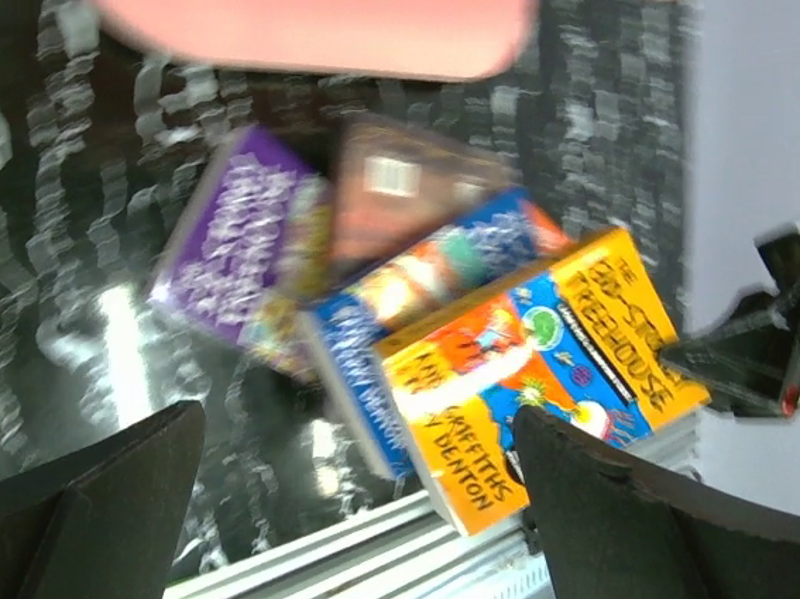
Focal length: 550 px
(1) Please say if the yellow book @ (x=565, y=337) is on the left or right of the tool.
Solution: Right
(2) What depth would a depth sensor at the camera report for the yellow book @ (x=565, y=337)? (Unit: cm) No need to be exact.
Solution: 36 centimeters
